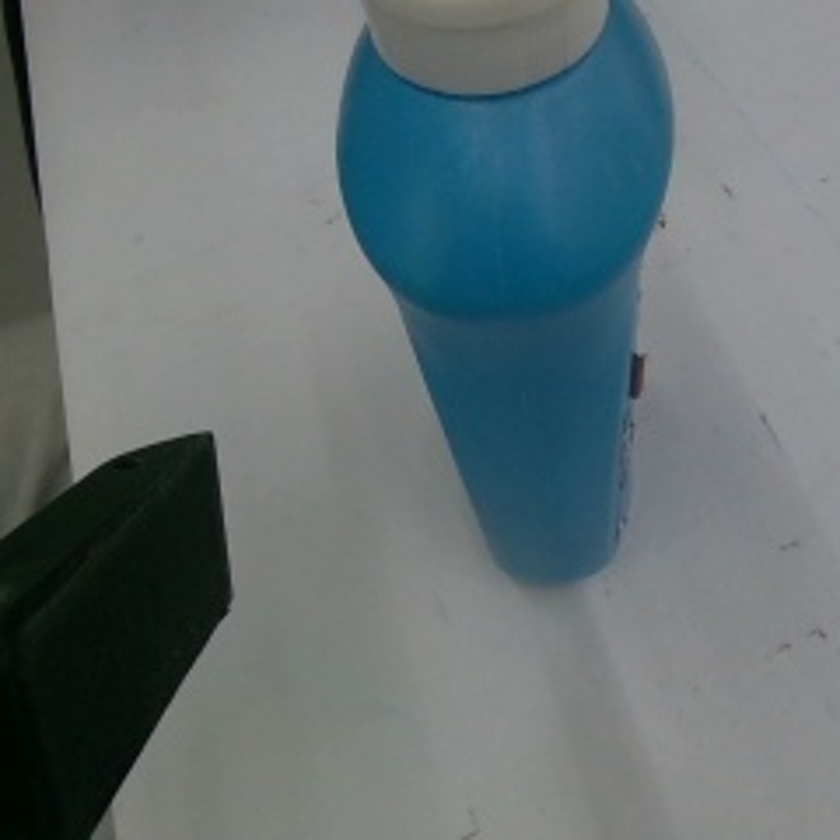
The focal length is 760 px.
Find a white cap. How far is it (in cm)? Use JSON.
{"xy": [474, 47], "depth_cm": 9.0}
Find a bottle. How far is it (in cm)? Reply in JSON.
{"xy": [505, 113], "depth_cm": 9.7}
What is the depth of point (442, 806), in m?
0.219
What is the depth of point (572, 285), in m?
0.106
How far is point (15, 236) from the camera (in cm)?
124.3
